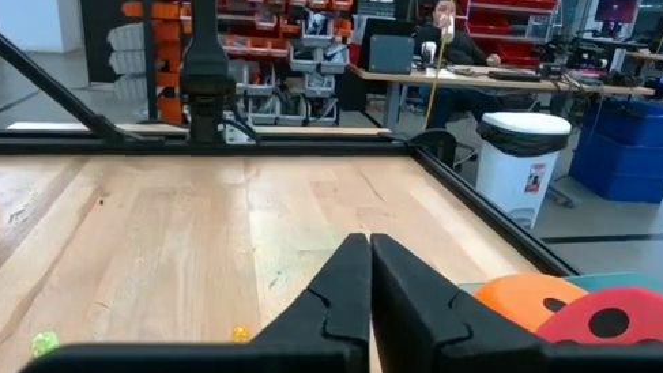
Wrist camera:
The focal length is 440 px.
farthest of the surface at (306,256) and the surface at (395,308) = surface at (306,256)
est. distance the surface at (320,45) to the surface at (607,155) (m) = 2.03
the surface at (143,49) depth from viewpoint (m) = 2.37
d(the surface at (131,51), the surface at (395,308)) (m) = 2.67
range to the surface at (320,45) (m) = 2.13
distance from camera to the surface at (131,51) (m) = 2.38
range to the surface at (607,155) (m) = 2.86
distance camera to the surface at (266,63) (m) = 2.21
